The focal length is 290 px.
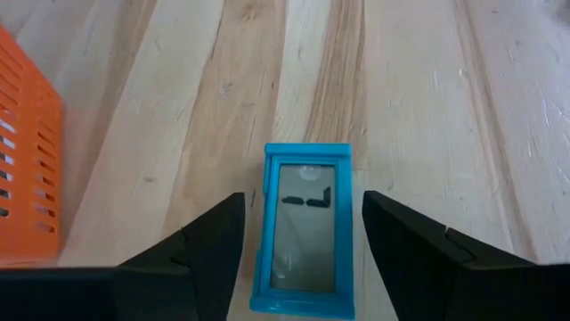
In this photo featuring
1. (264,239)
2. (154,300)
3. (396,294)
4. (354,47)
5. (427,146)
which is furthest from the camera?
(354,47)

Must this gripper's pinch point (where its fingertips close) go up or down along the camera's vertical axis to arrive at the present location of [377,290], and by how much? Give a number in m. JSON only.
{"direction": "down", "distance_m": 0.030}

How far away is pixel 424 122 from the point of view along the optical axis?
0.133 metres

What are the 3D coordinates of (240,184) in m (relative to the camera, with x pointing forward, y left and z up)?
(0.131, 0.019, -0.011)

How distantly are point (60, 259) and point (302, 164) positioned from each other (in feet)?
0.371

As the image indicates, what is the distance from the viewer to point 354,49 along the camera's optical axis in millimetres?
154

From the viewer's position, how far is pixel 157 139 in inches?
5.71

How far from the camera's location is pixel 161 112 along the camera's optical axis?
0.496 feet

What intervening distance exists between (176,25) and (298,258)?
6.11 inches

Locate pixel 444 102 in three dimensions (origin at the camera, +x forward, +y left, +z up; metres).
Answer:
(0.136, -0.075, 0.027)

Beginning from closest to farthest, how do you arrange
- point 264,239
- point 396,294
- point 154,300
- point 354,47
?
point 154,300
point 396,294
point 264,239
point 354,47

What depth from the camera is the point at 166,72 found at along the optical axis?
16.2 cm

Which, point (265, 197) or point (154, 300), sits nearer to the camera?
point (154, 300)

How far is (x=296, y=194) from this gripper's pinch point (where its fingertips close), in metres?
0.009

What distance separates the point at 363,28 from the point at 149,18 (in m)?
0.132

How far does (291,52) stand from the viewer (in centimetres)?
15.8

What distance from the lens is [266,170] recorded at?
0.384 feet

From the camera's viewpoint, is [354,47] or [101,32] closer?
[354,47]

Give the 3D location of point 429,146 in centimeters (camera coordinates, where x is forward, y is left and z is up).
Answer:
(12.8, -6.4, 0.6)

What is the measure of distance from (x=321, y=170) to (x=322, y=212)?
0.017m

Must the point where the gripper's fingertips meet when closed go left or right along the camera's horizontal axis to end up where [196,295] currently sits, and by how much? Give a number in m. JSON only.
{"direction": "left", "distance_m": 0.030}

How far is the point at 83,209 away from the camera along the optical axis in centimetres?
13.4

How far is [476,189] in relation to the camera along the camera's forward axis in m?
0.118

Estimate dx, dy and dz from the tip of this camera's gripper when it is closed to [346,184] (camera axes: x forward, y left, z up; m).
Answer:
(0.002, -0.013, 0.010)

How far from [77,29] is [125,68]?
55 mm

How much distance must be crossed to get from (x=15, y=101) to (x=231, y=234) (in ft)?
0.370

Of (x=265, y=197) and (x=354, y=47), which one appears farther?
(x=354, y=47)
